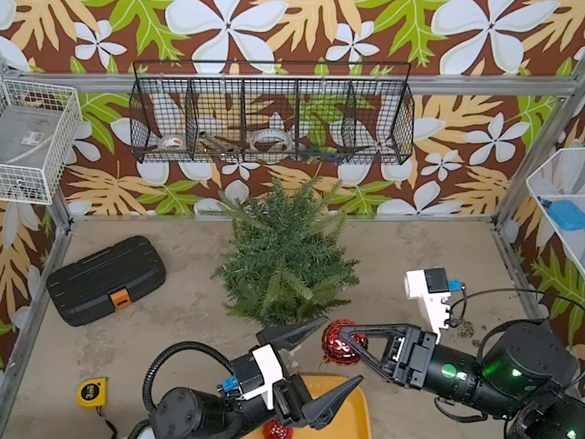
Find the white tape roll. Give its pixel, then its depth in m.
(271, 137), 1.005 m
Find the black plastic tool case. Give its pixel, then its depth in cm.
(93, 285), 102.4 cm
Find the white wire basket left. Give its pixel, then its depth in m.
(9, 141), 0.872 m
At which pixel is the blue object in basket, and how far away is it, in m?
(570, 216), 0.870 m
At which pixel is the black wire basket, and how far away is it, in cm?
(191, 110), 98.1 cm
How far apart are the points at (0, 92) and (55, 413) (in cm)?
64.7
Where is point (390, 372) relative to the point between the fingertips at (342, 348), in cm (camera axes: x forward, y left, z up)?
-4.5, -4.5, -1.8
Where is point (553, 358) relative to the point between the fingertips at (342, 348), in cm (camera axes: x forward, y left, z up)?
-10.4, -18.2, 0.9
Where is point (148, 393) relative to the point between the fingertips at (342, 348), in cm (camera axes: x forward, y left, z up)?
-3.0, 22.1, -4.5
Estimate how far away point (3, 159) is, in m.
0.827
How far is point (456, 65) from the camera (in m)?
0.937
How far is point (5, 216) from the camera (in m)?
0.996
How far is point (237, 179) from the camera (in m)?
1.176
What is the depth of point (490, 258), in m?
1.178
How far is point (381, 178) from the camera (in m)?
1.172
